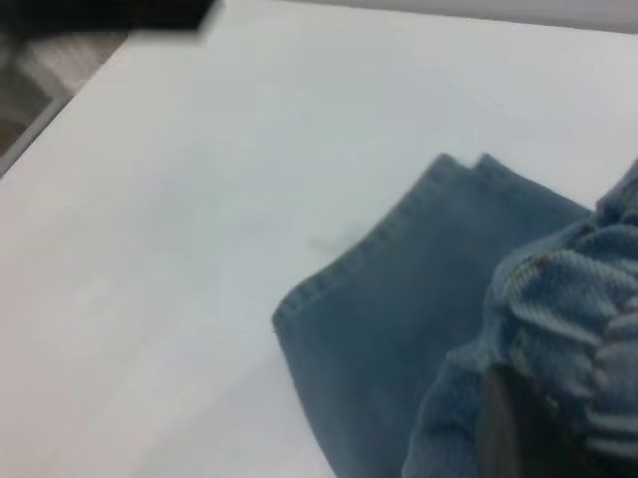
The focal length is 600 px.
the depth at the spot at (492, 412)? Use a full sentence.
From where the picture was taken, the spot at (492, 412) is about 0.112 meters away.

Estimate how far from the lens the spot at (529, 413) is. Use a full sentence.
The spot at (529, 413) appears at a camera distance of 0.101 meters.

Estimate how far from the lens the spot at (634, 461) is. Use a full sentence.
From the lens, the spot at (634, 461) is about 0.106 meters away.

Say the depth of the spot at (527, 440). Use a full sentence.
The estimated depth of the spot at (527, 440) from the camera is 0.093 meters.

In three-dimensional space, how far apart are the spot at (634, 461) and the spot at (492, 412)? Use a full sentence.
In the real scene, the spot at (634, 461) and the spot at (492, 412) are separated by 0.025 meters, point to point.

